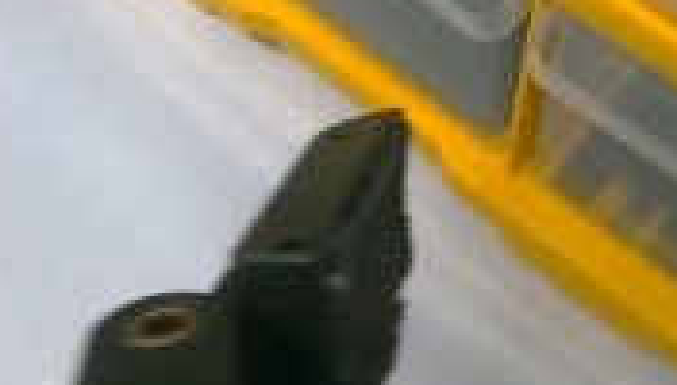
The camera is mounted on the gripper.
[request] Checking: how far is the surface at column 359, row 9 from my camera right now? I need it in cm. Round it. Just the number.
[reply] 25
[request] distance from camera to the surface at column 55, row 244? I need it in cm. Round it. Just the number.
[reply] 28
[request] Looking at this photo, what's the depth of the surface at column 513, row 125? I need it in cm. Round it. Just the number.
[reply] 22
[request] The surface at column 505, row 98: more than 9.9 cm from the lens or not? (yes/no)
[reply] Yes.
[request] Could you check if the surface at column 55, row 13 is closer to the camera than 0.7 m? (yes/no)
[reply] Yes.
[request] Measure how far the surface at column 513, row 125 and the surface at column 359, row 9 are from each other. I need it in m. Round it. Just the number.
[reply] 0.06
